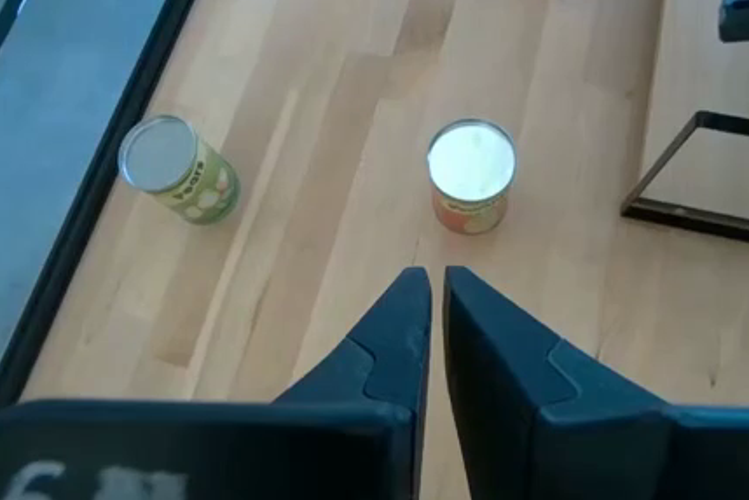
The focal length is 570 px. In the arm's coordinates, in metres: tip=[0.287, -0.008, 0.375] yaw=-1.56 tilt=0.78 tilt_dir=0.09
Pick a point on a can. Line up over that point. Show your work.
Can: pixel (170, 163)
Where the gripper would land: (434, 413)
Error right in the picture: about -0.205 m
Error up in the picture: about 0.186 m
Picture right, in the arm's axes = (cos(yaw), sin(yaw)) = (cos(-1.56), sin(-1.56)) = (0.011, -1.000)
Picture up, in the arm's axes = (-sin(yaw), cos(yaw)) = (1.000, 0.011)
Move = error right * picture right + error up * picture up = -0.205 * (0.011, -1.000) + 0.186 * (1.000, 0.011) = (0.184, 0.207) m
Goal = tip + move = (0.287, -0.008) + (0.184, 0.207) = (0.471, 0.199) m
Length of the move = sqrt(0.184^2 + 0.207^2) = 0.277 m
Already lined up (within 0.02 m)? 0.277 >= 0.02, so no
